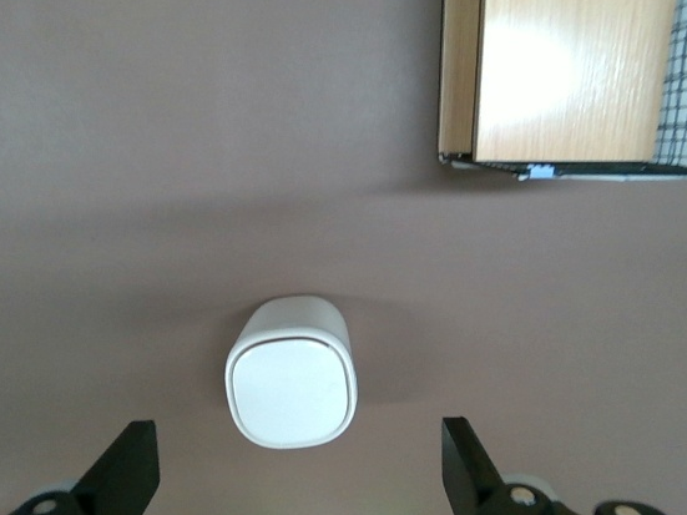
Pick the nearer of pixel (550, 364) and pixel (306, 394).
Answer: pixel (306, 394)
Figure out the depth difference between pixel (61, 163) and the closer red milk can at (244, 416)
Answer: not in this picture
How far off is pixel (171, 129) from pixel (445, 223)?
Answer: 34.8 centimeters
Where in the image do you see any box, and how far from the camera (in cm)?
Answer: (566, 55), 40.6 centimeters
